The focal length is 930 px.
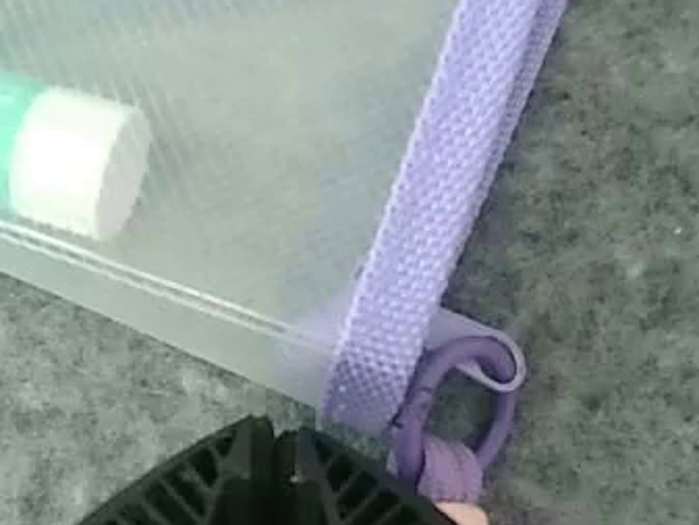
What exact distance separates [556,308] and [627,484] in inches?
1.07

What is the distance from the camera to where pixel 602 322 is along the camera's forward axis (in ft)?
0.451

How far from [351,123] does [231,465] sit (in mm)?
57

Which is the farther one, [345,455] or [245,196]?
[245,196]

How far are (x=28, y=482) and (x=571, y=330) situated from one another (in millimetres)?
84

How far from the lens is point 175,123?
147 millimetres

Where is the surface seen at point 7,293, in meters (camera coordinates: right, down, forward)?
(-0.052, 0.005, 0.144)

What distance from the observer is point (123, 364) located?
141 millimetres

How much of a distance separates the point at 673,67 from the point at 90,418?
0.337 ft

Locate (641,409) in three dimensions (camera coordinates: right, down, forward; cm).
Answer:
(4.2, 2.1, 13.5)

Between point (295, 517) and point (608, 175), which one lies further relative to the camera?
point (608, 175)

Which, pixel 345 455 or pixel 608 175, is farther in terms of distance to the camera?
pixel 608 175

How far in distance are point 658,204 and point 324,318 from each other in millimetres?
53

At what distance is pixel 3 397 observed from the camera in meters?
0.141

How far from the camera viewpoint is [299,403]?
138 mm

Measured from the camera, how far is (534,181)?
5.58 inches

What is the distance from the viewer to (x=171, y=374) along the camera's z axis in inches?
5.52

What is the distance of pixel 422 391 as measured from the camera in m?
0.128

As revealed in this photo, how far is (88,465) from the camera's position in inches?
5.46

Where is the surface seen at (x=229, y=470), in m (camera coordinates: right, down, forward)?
(-0.015, 0.026, 0.115)

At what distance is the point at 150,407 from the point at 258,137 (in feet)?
0.145
